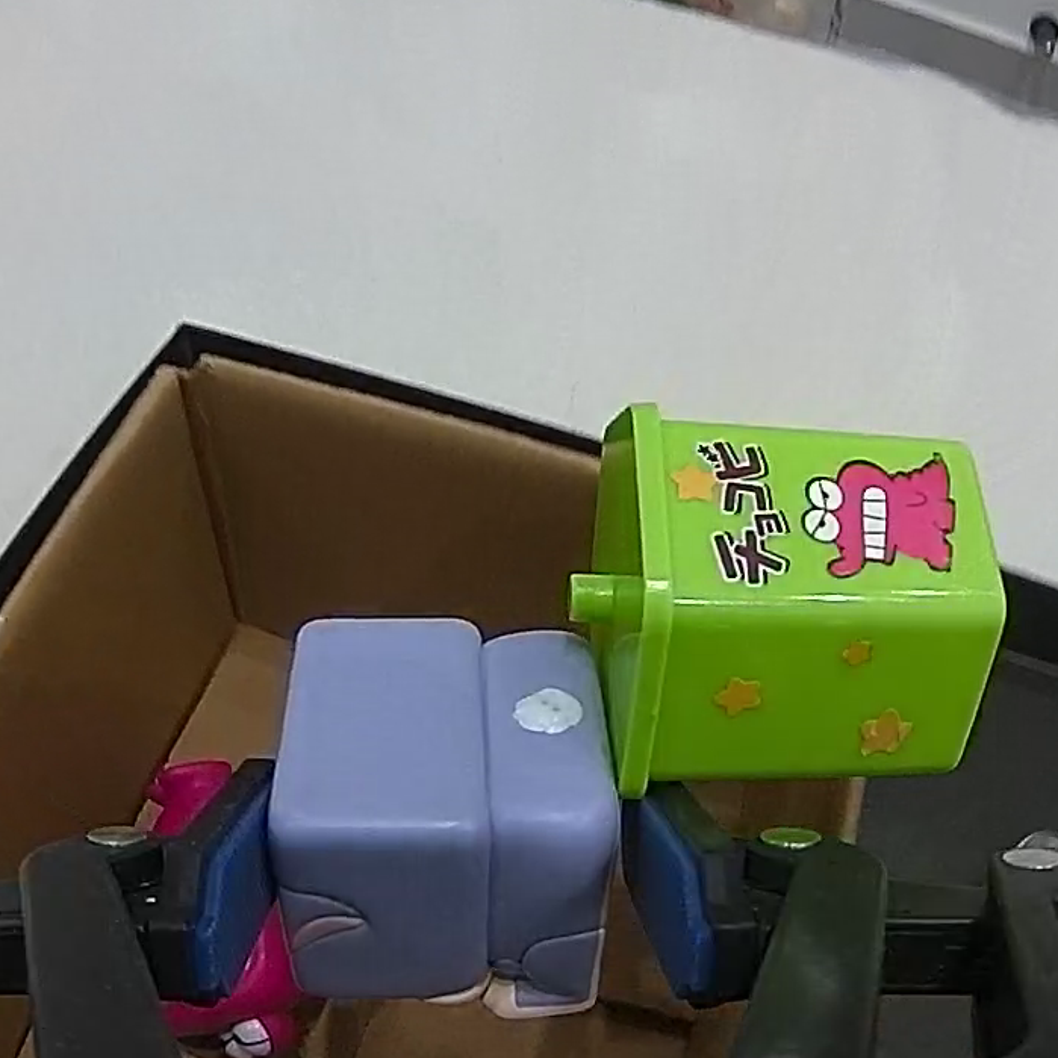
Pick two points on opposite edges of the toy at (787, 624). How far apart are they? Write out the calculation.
Real span ≈ 4.0 cm
Endpoints: (771, 428), (801, 776)
Span in the image = √((801 − 771)² + (776 − 428)²) = 349 px
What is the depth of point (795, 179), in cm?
44.0
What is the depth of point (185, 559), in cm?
25.9
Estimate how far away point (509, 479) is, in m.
0.228
